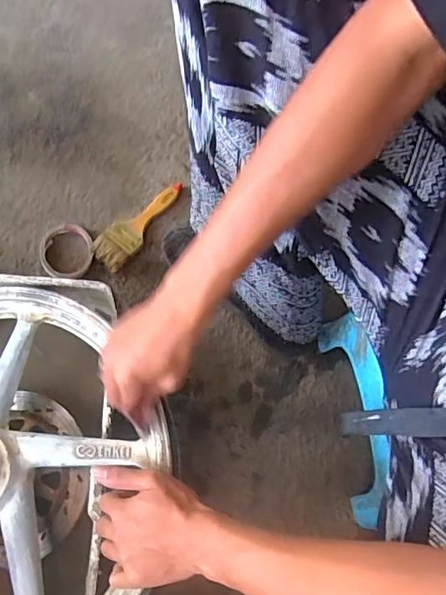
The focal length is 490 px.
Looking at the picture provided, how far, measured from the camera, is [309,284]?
627 millimetres

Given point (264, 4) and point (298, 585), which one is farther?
point (264, 4)

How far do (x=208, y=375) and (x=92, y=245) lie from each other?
264 millimetres

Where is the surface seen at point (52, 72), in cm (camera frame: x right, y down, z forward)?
(-30.9, -39.1, 88.0)

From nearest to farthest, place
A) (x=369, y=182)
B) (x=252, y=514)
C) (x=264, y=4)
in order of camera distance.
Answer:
1. (x=264, y=4)
2. (x=369, y=182)
3. (x=252, y=514)

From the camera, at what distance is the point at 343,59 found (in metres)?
0.357

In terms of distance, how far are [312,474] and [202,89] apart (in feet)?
1.630

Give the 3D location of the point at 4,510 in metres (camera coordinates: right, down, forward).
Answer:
(-0.239, 0.235, 0.473)

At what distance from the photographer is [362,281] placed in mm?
494

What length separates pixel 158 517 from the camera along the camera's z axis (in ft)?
1.351

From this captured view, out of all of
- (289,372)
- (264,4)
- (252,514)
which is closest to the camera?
(264,4)

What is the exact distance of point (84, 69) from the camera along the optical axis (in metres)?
0.905

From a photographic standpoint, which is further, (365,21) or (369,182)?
(369,182)

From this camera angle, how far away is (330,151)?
370mm

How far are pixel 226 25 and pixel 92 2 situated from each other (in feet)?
2.244

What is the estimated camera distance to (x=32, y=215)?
29.46 inches

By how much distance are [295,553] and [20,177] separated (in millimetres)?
690

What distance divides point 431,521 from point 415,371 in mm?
145

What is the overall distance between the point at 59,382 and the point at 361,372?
0.389 metres

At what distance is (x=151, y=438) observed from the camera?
0.489 m

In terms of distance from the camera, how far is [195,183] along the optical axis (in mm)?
614

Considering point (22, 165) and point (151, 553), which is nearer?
point (151, 553)

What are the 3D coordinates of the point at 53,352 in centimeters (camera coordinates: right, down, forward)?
(-23.8, 7.9, 64.2)
